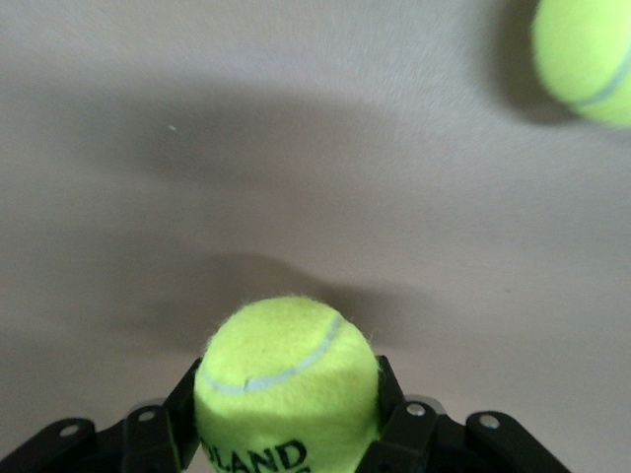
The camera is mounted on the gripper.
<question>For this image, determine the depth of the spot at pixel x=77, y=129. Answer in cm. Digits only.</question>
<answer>16.3</answer>
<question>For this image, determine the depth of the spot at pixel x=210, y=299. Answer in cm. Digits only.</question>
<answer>18.7</answer>
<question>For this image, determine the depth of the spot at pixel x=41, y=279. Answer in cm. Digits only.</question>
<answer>18.7</answer>
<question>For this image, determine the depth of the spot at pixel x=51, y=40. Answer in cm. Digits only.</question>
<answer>15.2</answer>
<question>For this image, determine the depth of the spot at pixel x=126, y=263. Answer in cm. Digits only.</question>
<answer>18.2</answer>
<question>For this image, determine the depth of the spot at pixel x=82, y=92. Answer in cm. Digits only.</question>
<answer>15.8</answer>
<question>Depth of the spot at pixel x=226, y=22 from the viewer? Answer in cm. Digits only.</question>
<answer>14.8</answer>
